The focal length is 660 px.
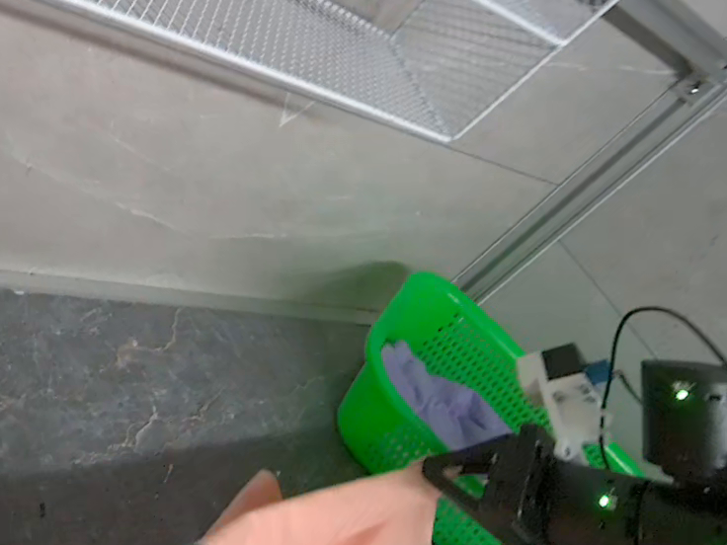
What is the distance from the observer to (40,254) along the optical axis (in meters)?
0.52

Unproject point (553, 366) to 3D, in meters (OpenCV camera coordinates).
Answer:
(0.130, 0.064, 0.573)

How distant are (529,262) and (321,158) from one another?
1.294 ft

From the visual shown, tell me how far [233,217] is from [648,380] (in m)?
0.33

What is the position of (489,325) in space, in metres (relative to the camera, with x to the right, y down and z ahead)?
(0.119, 0.049, 0.789)

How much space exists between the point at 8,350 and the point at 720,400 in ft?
1.49

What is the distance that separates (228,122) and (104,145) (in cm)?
10.4

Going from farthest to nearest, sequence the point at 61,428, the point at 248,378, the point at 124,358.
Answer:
the point at 248,378, the point at 124,358, the point at 61,428

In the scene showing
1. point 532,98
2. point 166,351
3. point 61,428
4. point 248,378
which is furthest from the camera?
point 532,98

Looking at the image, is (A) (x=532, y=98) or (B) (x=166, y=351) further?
(A) (x=532, y=98)

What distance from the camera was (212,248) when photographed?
25.00 inches

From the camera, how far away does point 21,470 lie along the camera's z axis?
0.41 metres

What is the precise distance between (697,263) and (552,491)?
1.339ft

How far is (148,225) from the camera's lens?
1.856ft

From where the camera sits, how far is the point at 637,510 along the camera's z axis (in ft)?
1.59

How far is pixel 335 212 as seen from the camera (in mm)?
692

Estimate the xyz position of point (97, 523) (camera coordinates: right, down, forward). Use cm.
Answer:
(-18.1, 16.1, 43.2)

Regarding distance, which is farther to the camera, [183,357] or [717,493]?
[183,357]

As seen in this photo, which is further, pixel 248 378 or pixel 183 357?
pixel 248 378

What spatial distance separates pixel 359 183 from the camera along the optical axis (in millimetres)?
676

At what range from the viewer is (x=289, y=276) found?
0.75 metres

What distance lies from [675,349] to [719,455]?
1.301ft

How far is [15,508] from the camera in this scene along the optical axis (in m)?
0.39
